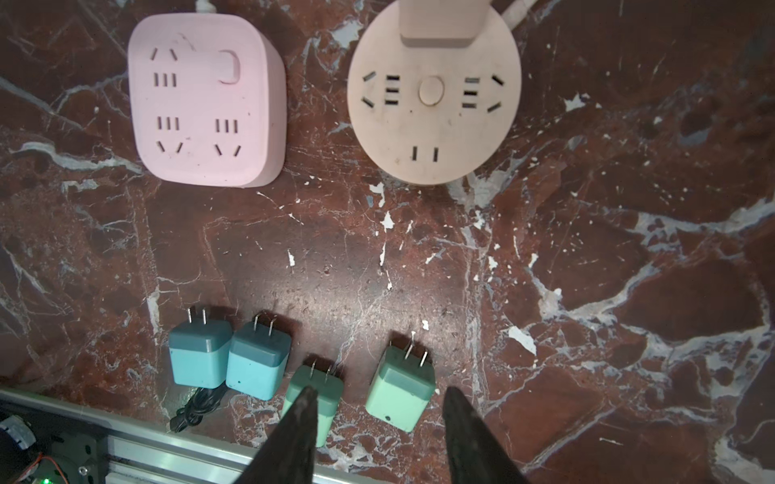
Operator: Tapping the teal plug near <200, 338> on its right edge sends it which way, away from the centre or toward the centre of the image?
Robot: away from the centre
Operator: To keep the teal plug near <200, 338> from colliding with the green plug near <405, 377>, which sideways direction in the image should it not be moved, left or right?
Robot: right
